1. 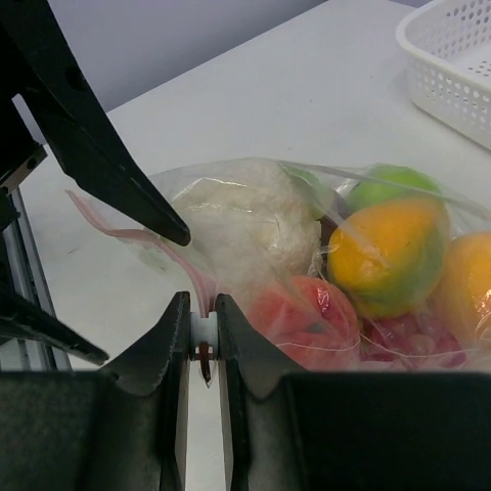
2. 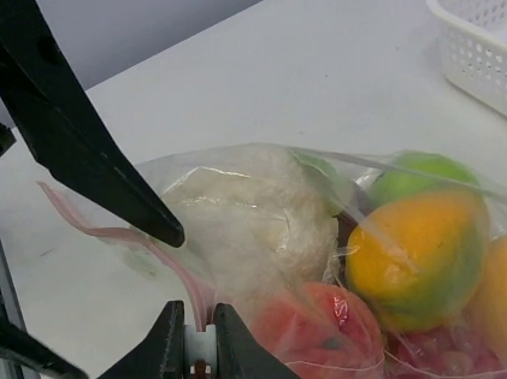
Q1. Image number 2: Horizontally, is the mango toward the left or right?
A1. right

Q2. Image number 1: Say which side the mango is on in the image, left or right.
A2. right

